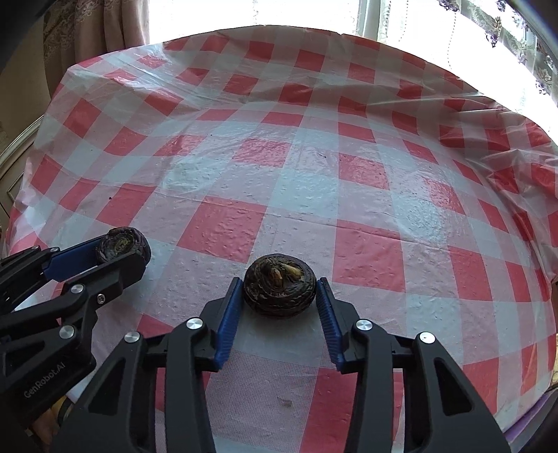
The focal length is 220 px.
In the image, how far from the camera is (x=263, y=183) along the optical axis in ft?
0.633

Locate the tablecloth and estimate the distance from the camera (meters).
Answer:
(279, 174), 0.203 meters

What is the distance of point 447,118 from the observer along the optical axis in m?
0.305

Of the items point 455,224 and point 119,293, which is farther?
point 455,224

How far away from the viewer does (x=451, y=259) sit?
0.147m

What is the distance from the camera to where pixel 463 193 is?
8.48 inches

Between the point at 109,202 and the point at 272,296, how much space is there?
0.656 feet

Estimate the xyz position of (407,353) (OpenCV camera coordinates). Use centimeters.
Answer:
(4.9, 4.7, 6.2)

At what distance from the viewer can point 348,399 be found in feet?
0.287

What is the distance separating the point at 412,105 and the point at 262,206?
1.320 feet

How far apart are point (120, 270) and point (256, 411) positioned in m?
0.105

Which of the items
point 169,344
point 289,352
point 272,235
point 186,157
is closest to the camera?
point 169,344

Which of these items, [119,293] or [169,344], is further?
[119,293]

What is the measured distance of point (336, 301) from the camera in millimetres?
96

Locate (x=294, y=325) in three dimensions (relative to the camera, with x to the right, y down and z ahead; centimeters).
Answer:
(0.8, 5.5, 11.7)

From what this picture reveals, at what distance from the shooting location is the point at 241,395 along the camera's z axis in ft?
0.292

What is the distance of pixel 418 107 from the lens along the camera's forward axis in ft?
1.053
